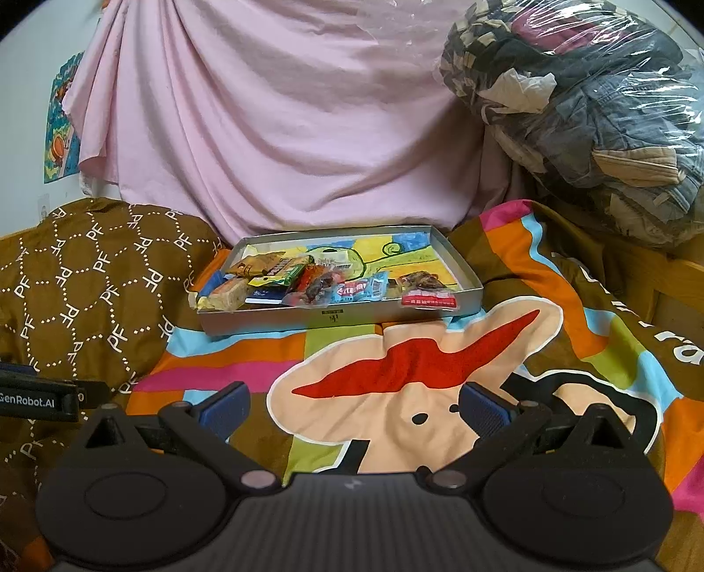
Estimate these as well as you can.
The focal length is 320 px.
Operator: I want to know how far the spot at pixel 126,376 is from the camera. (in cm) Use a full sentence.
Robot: The range from the camera to the spot at pixel 126,376 is 30.5 cm.
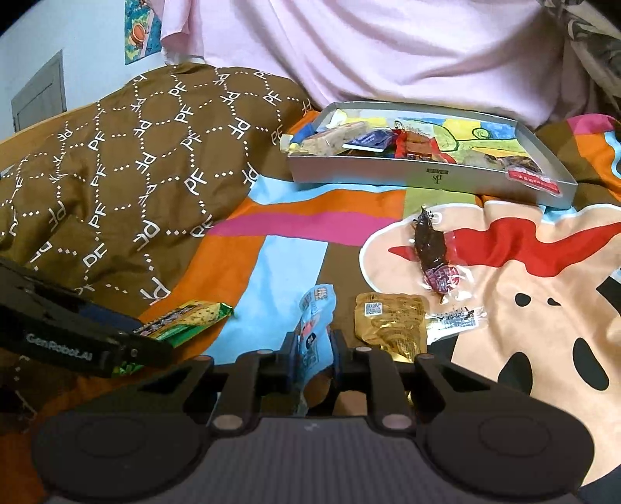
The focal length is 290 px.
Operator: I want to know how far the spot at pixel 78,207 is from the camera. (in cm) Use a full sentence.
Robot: The range from the camera to the spot at pixel 78,207 is 26.9 cm.
